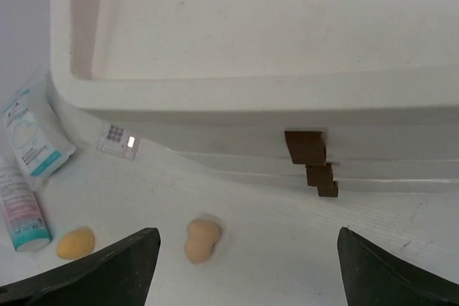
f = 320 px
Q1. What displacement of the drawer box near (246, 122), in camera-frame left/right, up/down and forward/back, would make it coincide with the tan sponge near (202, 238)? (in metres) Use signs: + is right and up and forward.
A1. -0.062, -0.085, +0.213

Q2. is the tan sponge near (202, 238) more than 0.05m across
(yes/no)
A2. No

